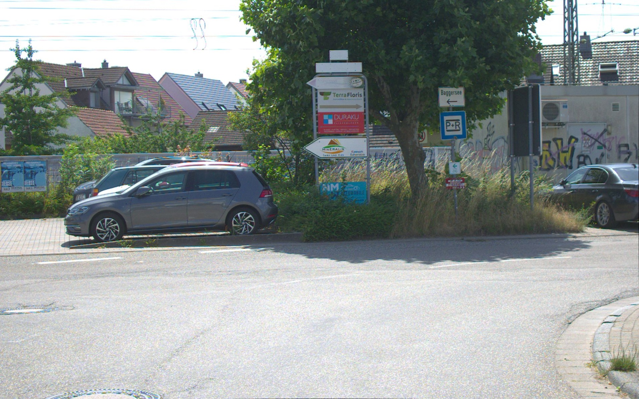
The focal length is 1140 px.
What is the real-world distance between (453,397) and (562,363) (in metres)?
1.83

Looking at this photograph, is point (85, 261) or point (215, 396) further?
point (85, 261)

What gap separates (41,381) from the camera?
8.56m

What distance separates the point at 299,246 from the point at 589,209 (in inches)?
258

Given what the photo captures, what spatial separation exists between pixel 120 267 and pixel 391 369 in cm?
1063

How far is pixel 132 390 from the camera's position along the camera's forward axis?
8115 mm

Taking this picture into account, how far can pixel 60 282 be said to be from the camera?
16.7 meters

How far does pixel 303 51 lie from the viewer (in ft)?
79.8

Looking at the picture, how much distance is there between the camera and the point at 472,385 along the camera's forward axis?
8.21 m

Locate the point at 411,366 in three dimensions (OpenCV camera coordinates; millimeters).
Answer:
(753, 1356, 9096)

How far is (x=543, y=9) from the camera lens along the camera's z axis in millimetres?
23871

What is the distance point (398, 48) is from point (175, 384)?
668 inches

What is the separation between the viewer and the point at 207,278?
16.9 m

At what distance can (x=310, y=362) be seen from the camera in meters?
9.30

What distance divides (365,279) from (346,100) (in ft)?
26.8

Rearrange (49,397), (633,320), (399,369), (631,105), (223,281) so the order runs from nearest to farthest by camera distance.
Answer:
(49,397) < (399,369) < (633,320) < (223,281) < (631,105)

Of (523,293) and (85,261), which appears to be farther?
(85,261)

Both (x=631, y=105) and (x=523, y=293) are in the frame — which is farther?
(x=631, y=105)

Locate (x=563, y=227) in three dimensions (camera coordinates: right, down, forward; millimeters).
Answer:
(5175, 681, 23951)

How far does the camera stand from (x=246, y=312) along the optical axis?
41.4ft

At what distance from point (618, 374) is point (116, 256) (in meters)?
13.4

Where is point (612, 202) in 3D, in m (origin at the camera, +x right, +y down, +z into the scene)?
(6.48, 0.15, 25.06)

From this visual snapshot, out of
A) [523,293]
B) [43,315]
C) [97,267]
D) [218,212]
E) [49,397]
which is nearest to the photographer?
[49,397]
